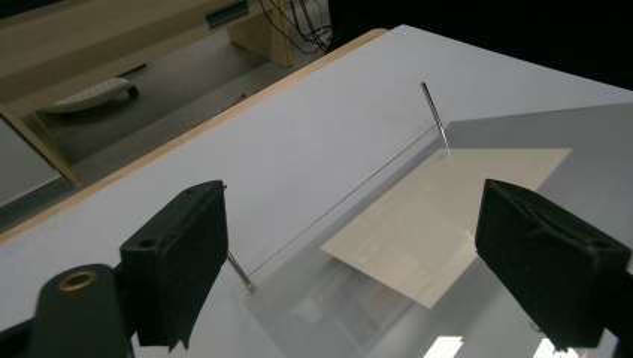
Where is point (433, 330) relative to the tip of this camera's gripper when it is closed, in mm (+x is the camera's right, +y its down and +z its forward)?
(87, 118, 154)

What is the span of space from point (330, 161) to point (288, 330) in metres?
0.21

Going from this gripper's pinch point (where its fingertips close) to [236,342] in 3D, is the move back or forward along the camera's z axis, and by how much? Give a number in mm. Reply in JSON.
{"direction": "forward", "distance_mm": 162}

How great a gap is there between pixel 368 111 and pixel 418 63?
0.16m

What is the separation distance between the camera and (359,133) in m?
0.44

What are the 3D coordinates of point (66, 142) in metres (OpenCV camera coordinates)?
(-1.178, -0.174, 1.511)

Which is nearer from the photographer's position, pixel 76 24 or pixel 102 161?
pixel 76 24

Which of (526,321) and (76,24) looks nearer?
(526,321)

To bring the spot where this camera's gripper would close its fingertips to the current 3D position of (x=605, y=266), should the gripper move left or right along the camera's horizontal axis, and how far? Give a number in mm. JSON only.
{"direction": "right", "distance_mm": 42}

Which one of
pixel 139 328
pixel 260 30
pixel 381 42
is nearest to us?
pixel 139 328

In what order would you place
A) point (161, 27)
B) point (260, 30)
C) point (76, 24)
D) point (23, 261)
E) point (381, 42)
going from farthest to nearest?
1. point (260, 30)
2. point (161, 27)
3. point (76, 24)
4. point (381, 42)
5. point (23, 261)

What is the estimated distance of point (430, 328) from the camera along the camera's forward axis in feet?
0.88

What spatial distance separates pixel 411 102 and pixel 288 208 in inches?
9.88

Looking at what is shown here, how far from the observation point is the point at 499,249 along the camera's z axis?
8.5 centimetres

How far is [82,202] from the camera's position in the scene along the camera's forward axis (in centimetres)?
40.2

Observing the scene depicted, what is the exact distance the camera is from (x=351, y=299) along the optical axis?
291mm

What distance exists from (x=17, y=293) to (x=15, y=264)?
1.56 inches

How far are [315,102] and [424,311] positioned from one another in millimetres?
334

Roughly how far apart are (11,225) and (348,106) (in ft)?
4.43

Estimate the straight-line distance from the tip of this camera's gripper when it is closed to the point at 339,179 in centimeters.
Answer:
27.5

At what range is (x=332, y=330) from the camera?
275 mm

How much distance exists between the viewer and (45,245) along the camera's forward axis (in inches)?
14.32

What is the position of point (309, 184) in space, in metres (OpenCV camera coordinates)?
(-0.008, 0.006, 0.388)

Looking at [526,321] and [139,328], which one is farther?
[526,321]

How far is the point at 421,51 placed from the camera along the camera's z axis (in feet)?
1.88

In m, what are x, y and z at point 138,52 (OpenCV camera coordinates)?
(-0.698, -0.494, 1.255)

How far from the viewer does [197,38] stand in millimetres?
1387
